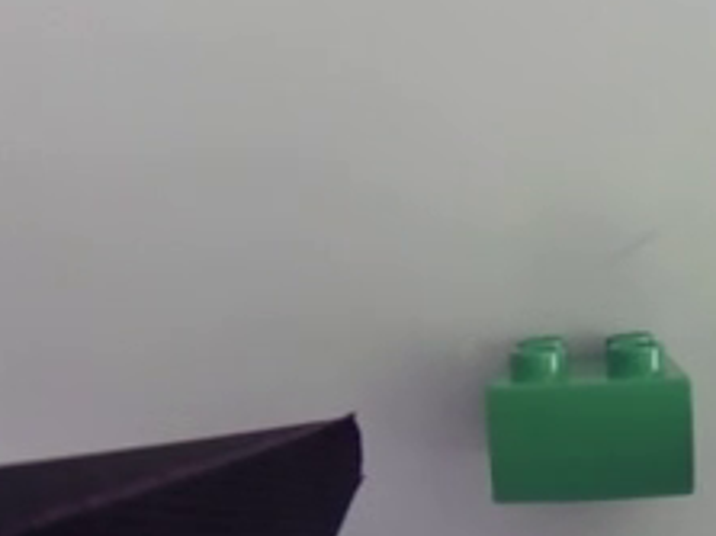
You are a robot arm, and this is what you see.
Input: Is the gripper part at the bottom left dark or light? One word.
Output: Dark
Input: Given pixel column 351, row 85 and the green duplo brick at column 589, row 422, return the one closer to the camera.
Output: the green duplo brick at column 589, row 422
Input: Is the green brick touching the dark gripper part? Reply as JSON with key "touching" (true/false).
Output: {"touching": false}
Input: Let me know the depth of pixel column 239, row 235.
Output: 15.5 centimetres
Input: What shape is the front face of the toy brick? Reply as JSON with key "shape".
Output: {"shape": "rectangle"}
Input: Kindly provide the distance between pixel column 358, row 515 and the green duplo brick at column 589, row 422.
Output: 6.4 centimetres
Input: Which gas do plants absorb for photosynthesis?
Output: Carbon dioxide
